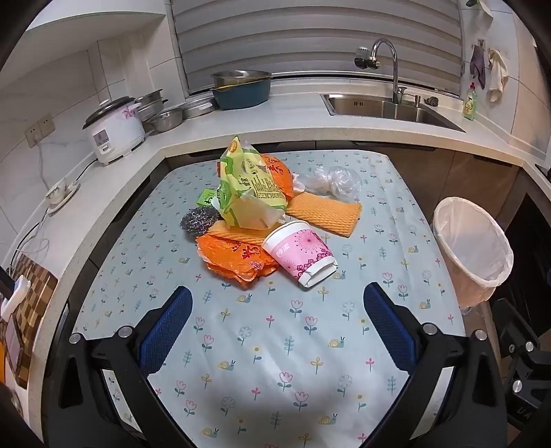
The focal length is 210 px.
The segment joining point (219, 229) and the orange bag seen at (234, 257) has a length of 6.6 cm.
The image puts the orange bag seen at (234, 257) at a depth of 29.2 cm.
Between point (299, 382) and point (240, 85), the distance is 91.4 cm.
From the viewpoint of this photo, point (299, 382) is 18.9 cm away.
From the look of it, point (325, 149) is 58.4 cm from the camera.
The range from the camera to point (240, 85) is 71.3 cm.
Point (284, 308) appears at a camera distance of 26.1 cm.
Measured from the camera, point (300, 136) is 55.6 cm away.
